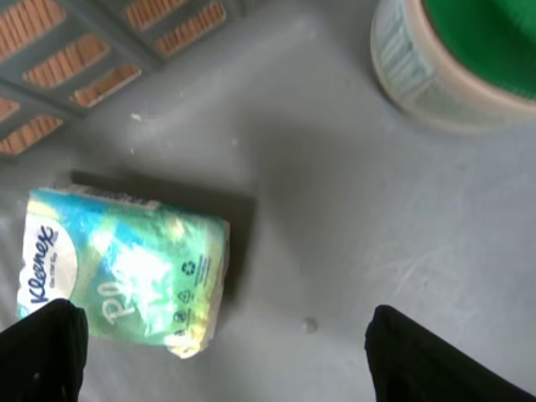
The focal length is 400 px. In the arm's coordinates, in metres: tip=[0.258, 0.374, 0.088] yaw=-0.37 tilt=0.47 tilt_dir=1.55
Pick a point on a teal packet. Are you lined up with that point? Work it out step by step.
Teal packet: at (126, 255)
Spot straight below the gripper: (250, 265)
Gap right in the picture ~ -0.039 m
Gap up in the picture ~ 0.010 m
Picture right, in the arm's axes = (cos(yaw), sin(yaw)) = (cos(-0.37), sin(-0.37)) = (0.932, -0.362)
Picture up, in the arm's axes = (-sin(yaw), cos(yaw)) = (0.362, 0.932)
Move = gap right * picture right + gap up * picture up = -0.039 * (0.932, -0.362) + 0.010 * (0.362, 0.932) = (-0.033, 0.023) m
Target = tip + move = (0.258, 0.374) + (-0.033, 0.023) = (0.225, 0.397) m
Distance to move = sqrt((-0.033)**2 + 0.023**2) = 0.040 m
Lined up (within 0.02 m)? 0.040 >= 0.02, so no
